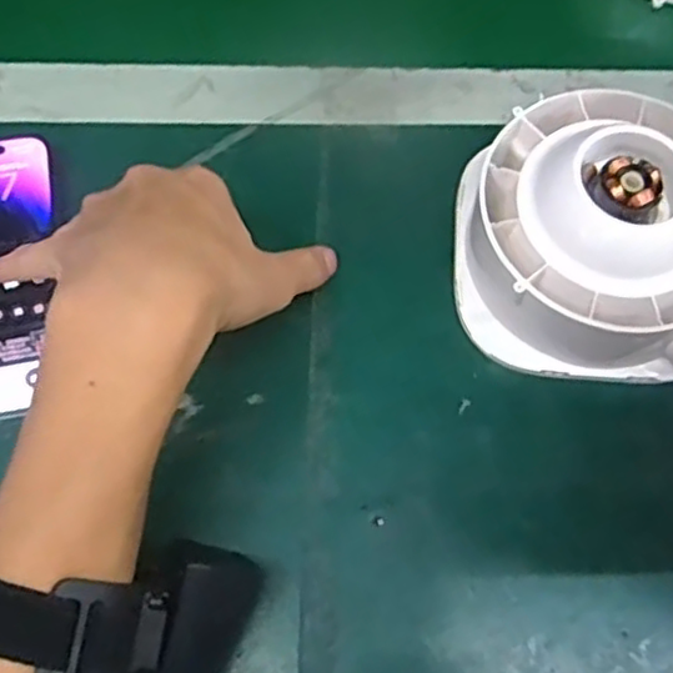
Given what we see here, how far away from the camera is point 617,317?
34.1 centimetres

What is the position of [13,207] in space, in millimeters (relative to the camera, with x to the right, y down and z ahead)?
(-155, -61, 392)

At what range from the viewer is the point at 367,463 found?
13.93 inches

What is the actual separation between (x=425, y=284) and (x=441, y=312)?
17 mm

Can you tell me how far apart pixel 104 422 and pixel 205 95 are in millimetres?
242

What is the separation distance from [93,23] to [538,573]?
2.854 feet

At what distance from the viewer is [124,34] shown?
965 mm

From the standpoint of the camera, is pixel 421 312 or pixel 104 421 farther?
pixel 421 312

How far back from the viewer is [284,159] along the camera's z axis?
0.419 metres

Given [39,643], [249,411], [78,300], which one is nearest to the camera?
[39,643]

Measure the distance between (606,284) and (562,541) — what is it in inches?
4.58

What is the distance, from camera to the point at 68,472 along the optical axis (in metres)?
0.252

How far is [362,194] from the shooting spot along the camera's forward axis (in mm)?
409

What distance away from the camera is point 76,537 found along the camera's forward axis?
0.248 metres

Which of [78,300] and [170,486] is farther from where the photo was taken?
[170,486]

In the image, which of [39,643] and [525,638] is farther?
[525,638]

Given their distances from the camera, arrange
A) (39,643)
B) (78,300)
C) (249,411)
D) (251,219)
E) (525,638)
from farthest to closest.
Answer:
(251,219), (249,411), (525,638), (78,300), (39,643)

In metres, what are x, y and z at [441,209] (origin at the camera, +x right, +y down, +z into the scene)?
(0.056, -0.066, 0.405)

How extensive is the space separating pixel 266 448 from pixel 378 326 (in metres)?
0.080

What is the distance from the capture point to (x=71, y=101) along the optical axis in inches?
17.10

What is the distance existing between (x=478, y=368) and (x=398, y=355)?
0.039 m

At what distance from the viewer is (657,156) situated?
0.347 m

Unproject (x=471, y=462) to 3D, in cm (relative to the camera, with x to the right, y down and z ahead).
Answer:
(6.3, 5.9, 35.2)
